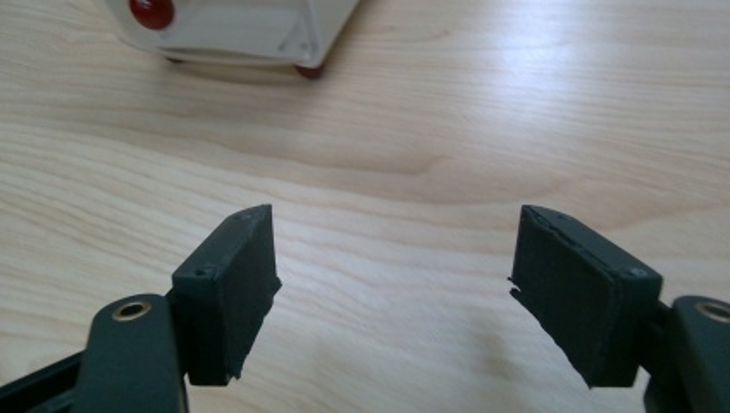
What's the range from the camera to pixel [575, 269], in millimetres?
76 millimetres
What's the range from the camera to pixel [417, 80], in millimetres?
199 millimetres
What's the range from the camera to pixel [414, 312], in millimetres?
130 millimetres
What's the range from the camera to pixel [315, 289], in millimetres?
139 millimetres
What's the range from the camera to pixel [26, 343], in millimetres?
140 millimetres
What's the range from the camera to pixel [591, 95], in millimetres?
178 millimetres
